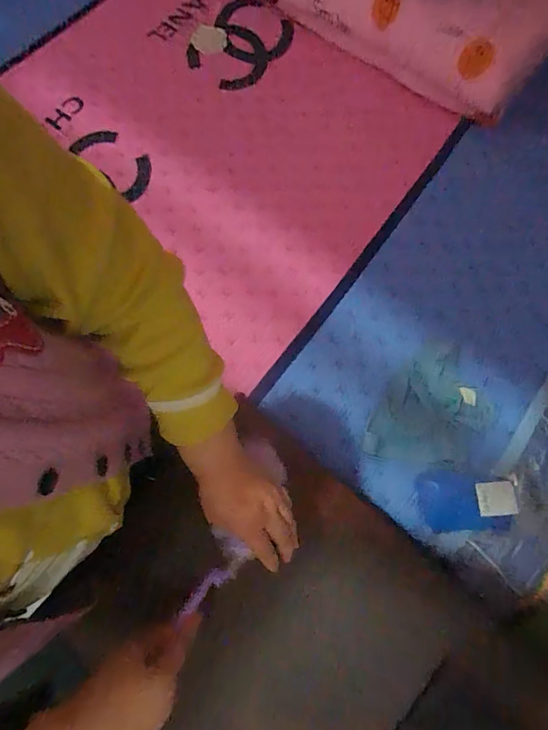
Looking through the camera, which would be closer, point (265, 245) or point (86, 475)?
point (86, 475)

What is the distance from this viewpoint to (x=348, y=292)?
931 mm

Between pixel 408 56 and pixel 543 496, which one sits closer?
pixel 543 496

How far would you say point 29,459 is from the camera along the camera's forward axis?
0.268 m

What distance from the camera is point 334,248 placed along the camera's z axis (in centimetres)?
98.0

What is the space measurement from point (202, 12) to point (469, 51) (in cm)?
77.7

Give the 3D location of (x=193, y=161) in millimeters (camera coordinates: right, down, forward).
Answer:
(-201, -508, 1036)

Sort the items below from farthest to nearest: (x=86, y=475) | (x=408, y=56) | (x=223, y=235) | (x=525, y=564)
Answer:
(x=408, y=56) → (x=223, y=235) → (x=525, y=564) → (x=86, y=475)

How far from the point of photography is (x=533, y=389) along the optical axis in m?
0.836

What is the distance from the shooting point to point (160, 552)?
2.264 feet

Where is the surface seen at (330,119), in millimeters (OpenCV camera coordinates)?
(152, -659, 1114)

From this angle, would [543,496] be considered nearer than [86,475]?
No

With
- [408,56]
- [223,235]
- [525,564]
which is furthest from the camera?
[408,56]

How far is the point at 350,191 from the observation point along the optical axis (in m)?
1.036

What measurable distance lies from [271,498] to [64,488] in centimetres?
22.5

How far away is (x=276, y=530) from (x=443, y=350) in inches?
22.62

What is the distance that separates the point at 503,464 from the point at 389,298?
15.95 inches

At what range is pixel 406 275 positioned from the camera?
93.8 centimetres

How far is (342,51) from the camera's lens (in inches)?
44.54

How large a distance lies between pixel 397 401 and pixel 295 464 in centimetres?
30.7

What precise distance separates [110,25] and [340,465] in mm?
1434

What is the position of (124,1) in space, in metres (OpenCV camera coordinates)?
(-0.451, -1.093, 1.250)

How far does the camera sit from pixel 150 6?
49.33 inches
